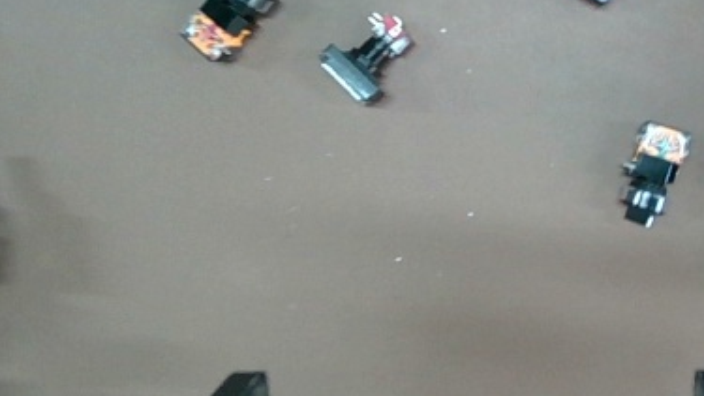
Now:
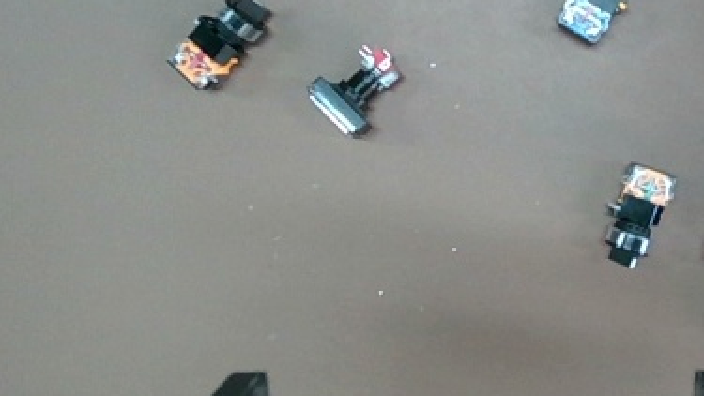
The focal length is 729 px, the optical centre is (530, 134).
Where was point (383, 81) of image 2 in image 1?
[395, 48]
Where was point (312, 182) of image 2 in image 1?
[327, 151]
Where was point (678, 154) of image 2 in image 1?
[692, 111]
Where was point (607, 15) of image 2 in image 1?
out of view
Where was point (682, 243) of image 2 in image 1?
[698, 200]
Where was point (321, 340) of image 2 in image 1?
[341, 308]
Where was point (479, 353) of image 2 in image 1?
[498, 317]
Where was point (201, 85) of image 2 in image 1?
[214, 57]
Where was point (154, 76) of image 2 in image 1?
[167, 49]
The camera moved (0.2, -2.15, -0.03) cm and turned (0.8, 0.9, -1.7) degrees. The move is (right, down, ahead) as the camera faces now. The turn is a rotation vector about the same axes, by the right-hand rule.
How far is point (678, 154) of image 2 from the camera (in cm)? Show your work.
In image 1: (692, 111)
Lens distortion: small
With the camera's turn undone = (692, 111) rotated by (-0.8, -0.9, 1.7) degrees = (680, 126)
Disparity in y = 126 - 154 = -28 px
Pixels from centre = 126 - 134 = -8 px
Depth = (focal length * move down - pixels from centre * move ahead) / disparity = (729 * (-2.15) - (-8) * (-0.03)) / (-28) = (-1567.35 - 0.24) / (-28) = -1567.59 / (-28) = 56.0 cm
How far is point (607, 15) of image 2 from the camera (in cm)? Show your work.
In image 1: out of view, so can't triangulate
Estimated depth ≈ 53.5 cm
